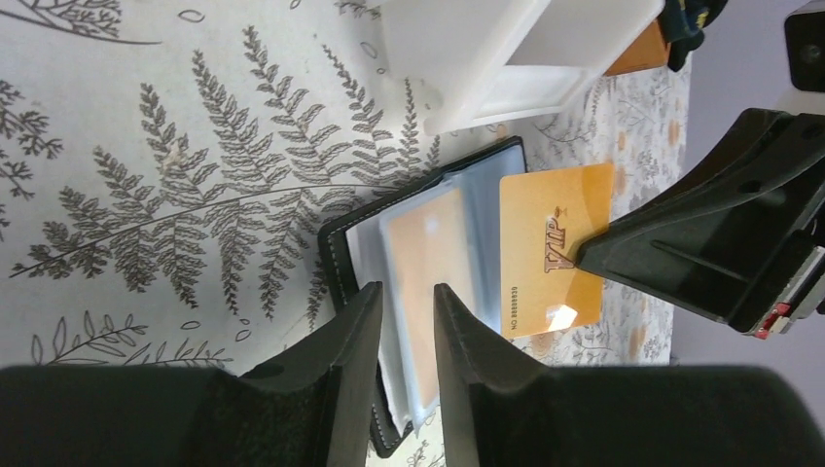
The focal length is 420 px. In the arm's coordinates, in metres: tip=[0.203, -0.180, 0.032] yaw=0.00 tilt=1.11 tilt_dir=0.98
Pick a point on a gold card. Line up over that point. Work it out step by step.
Gold card: pixel (554, 199)
Spot straight below the gripper: (358, 283)
Offset right in the image ≈ 0.073 m
Offset up in the image ≈ 0.035 m
Image right, in the arm's axes = (cos(yaw), sin(yaw)) = (cos(0.00), sin(0.00)) = (1.000, 0.000)
Image up, in the arm's axes = (-sin(yaw), cos(yaw)) = (0.000, 1.000)
Move = offset right · image right + offset up · image up = 0.073 · (1.000, 0.000) + 0.035 · (0.000, 1.000) = (0.073, 0.035) m
Target = tip + move = (0.203, -0.180) + (0.073, 0.035) = (0.276, -0.145) m
Length of the move = √(0.073² + 0.035²) = 0.081 m
Already lined up (within 0.02 m)? 0.081 ≥ 0.02, so no
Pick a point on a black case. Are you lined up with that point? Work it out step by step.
Black case: pixel (334, 248)
Spot straight below the gripper: (358, 283)
Offset right in the image ≈ -0.021 m
Offset up in the image ≈ 0.016 m
Image right, in the arm's axes = (cos(yaw), sin(yaw)) = (cos(0.00), sin(0.00)) = (1.000, 0.000)
Image up, in the arm's axes = (-sin(yaw), cos(yaw)) = (0.000, 1.000)
Move = offset right · image right + offset up · image up = -0.021 · (1.000, 0.000) + 0.016 · (0.000, 1.000) = (-0.021, 0.016) m
Target = tip + move = (0.203, -0.180) + (-0.021, 0.016) = (0.182, -0.164) m
Length of the move = √((-0.021)² + 0.016²) = 0.026 m
Lined up (within 0.02 m)? 0.026 ≥ 0.02, so no
